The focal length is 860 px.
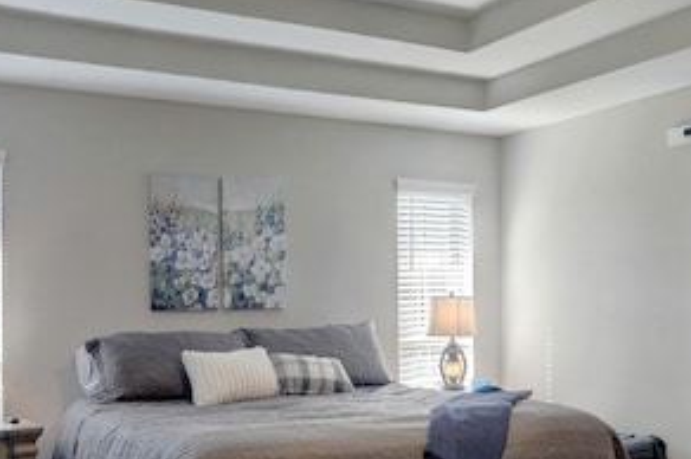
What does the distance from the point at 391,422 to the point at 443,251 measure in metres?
2.71

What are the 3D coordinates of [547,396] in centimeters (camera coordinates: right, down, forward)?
(134, 111, 555)

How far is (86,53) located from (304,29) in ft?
3.45

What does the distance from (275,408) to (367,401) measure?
18.8 inches

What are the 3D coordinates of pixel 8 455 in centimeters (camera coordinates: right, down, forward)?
(-152, 103, 389)

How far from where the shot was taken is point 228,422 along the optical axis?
339 centimetres

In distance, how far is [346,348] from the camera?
4.84 metres

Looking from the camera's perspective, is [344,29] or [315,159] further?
[315,159]

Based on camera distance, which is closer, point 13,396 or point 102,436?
point 102,436

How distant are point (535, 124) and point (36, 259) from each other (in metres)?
3.18

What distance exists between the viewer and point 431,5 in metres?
4.47

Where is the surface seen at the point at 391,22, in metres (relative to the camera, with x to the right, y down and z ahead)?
(0.24, -1.04, 4.46)

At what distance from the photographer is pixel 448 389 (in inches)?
206

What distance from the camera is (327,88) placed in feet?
16.0

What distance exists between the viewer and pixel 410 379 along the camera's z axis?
567 cm

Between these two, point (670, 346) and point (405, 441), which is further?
point (670, 346)

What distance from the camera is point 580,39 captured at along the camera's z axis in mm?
4392

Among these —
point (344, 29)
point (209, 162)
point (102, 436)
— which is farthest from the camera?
point (209, 162)

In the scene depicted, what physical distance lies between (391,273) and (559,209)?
3.83ft

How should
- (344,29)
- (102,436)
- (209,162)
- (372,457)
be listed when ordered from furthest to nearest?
(209,162), (344,29), (102,436), (372,457)

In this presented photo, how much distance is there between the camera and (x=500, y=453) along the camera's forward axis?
3155 mm

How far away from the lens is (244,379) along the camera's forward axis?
13.8 feet

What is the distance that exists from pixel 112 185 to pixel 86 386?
111 cm
